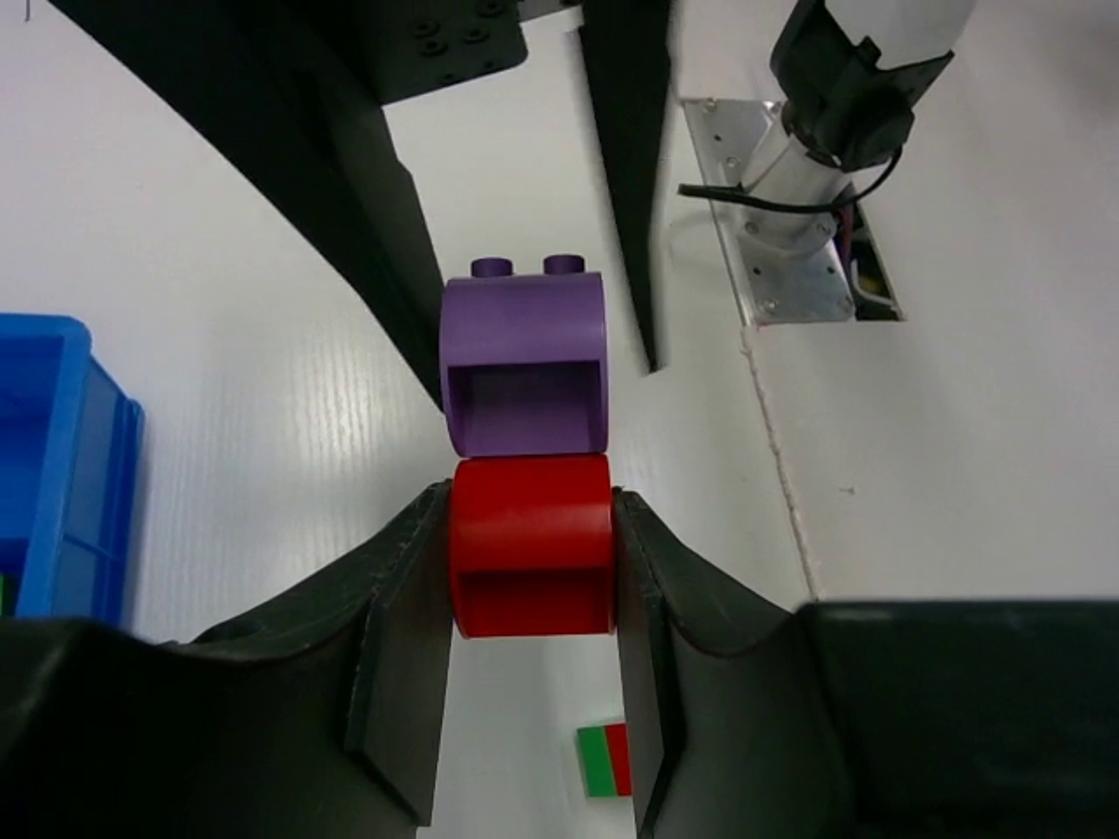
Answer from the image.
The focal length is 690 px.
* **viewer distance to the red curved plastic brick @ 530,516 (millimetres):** 132
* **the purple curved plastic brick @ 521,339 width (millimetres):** 32
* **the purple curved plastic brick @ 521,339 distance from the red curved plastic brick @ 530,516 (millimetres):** 34
